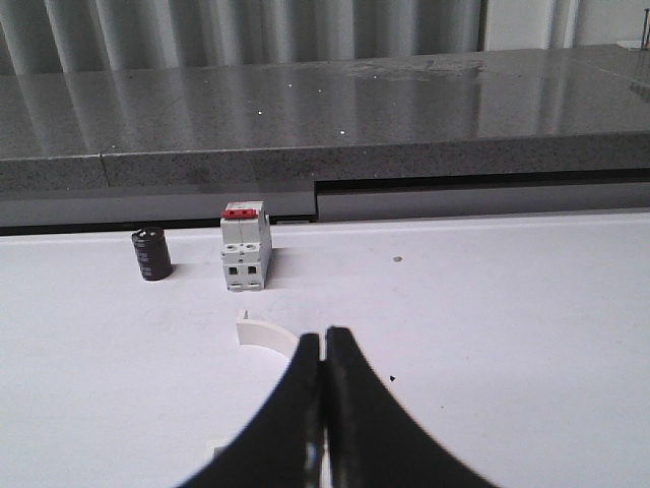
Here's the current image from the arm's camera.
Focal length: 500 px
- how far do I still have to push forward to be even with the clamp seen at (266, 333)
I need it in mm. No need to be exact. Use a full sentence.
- Looking down the gripper's axis, the fingertips are behind the clamp seen at (266, 333) by 242 millimeters.
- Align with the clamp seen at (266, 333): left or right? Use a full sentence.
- Relative to my fingers, the clamp seen at (266, 333) is on my left.
